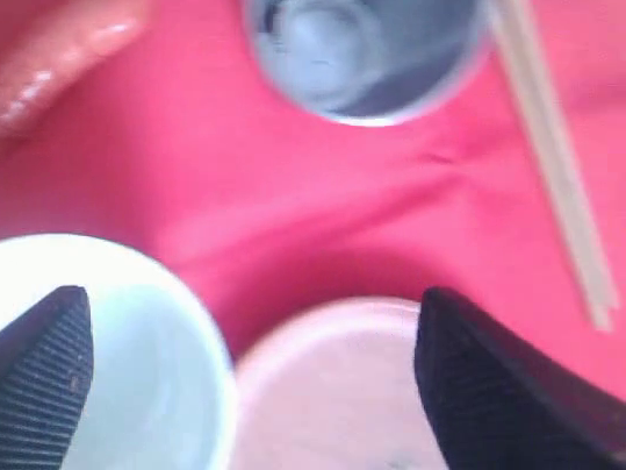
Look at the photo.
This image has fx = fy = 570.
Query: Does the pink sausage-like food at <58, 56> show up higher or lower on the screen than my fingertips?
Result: In the image, the pink sausage-like food at <58, 56> appears higher than the fingertips.
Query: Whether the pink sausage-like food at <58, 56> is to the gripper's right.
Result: No.
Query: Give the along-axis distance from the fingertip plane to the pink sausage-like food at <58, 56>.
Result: 0.127 m ahead.
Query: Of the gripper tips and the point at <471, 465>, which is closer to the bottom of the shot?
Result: The point at <471, 465> is nearer the bottom of the shot than the gripper tips.
